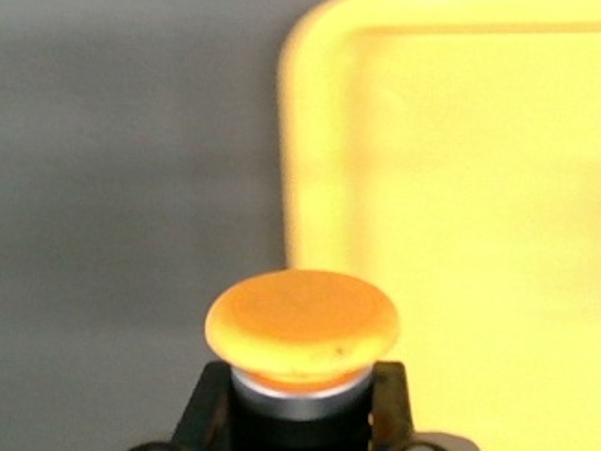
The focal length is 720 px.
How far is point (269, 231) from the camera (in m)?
0.359
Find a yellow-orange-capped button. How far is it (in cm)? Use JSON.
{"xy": [300, 329], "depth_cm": 14.1}
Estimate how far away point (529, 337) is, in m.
0.378
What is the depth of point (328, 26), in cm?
28.8
